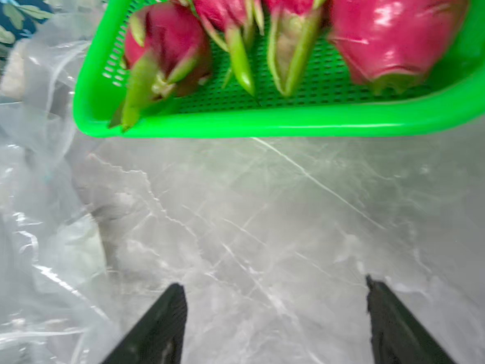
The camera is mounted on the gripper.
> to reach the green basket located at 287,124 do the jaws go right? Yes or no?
yes
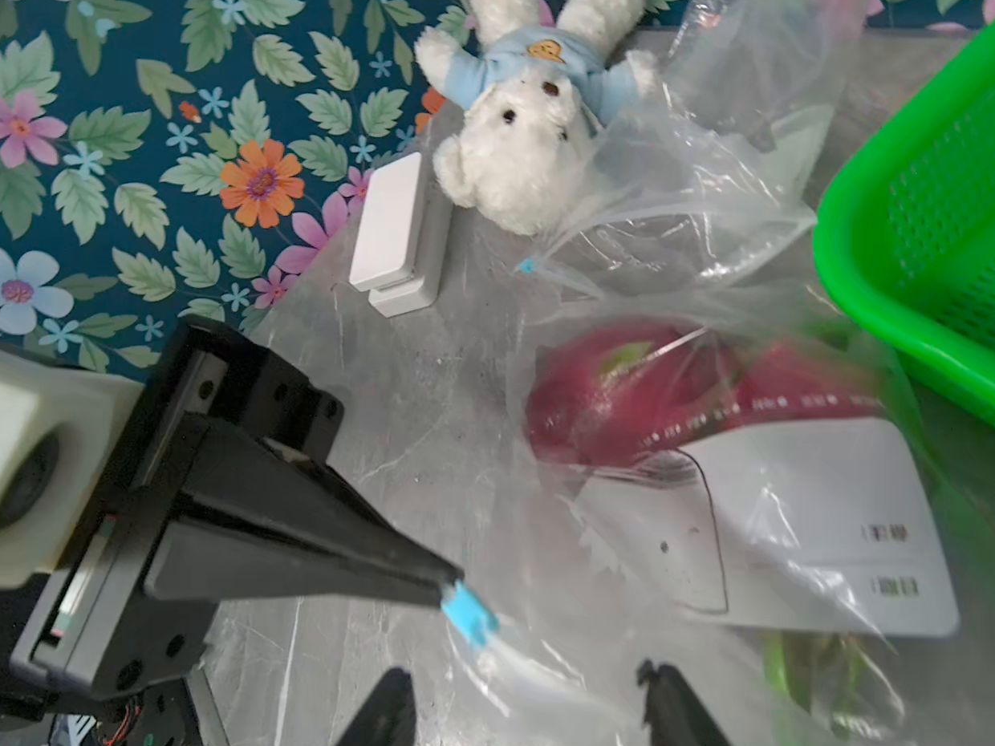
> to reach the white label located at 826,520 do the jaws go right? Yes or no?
yes
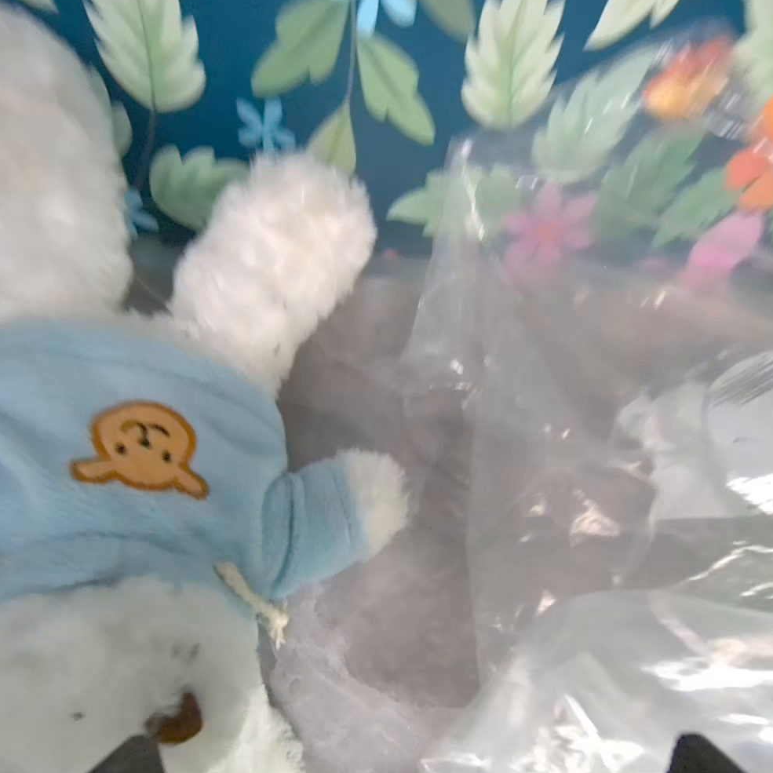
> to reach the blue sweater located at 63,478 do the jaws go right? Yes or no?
no
